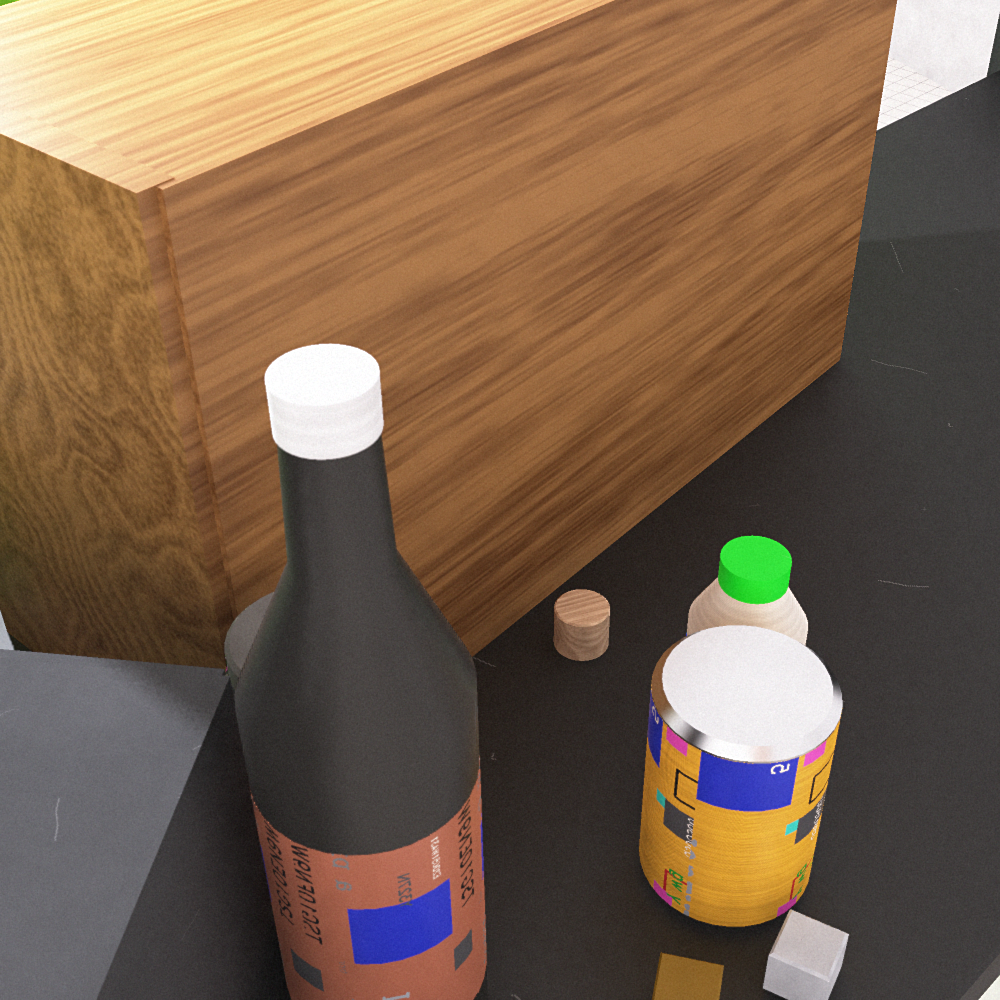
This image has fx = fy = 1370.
### Compute the norm of the vector from the bottle at x=359, y=719 to the can at x=736, y=773. Use millimetres.
178 mm

### Compute the norm of the vector from the cylinder at x=581, y=624 to the cube at x=805, y=959. Use millimetres.
207 mm

### Compute the norm of the vector from the spot at pixel x=712, y=651 to the spot at pixel x=51, y=643. Use millimetres.
340 mm

